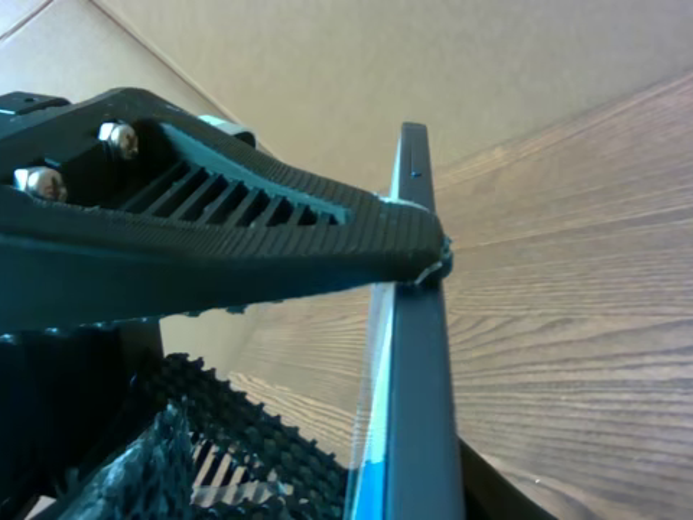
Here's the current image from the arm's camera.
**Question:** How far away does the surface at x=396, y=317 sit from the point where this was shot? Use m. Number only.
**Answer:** 0.069

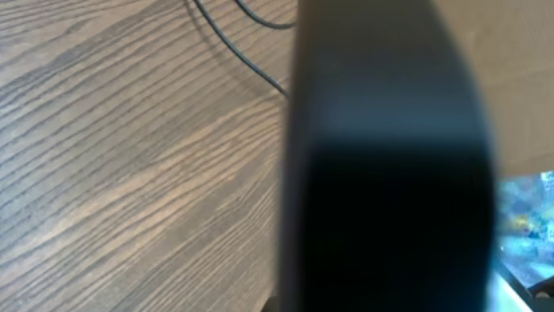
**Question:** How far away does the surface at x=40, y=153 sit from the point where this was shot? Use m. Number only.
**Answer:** 0.305

